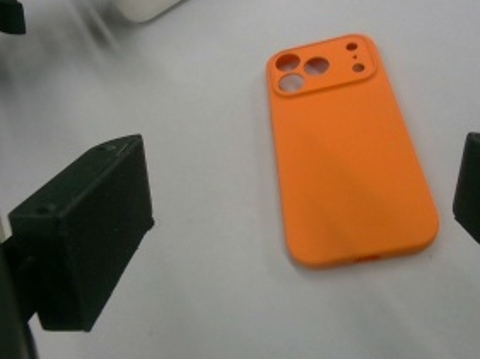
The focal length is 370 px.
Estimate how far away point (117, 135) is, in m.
0.264
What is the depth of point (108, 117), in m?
0.278
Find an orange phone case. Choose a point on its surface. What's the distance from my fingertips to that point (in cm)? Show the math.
Where the fingertips would meet: pixel (305, 189), depth ≈ 11.2 cm
Orange phone case: pixel (357, 207), depth ≈ 18.2 cm
Forward = object depth − fingertip depth = 18.2 − 11.2 = 7.0 cm
Right of the fingertips ≈ 3.2 cm
Down from the fingertips ≈ 1.4 cm
Straight-line distance = √(forward² + right² + down²) = √(7.0² + 3.2² + 1.4²) = 7.8 cm
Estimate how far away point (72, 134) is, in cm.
27.7
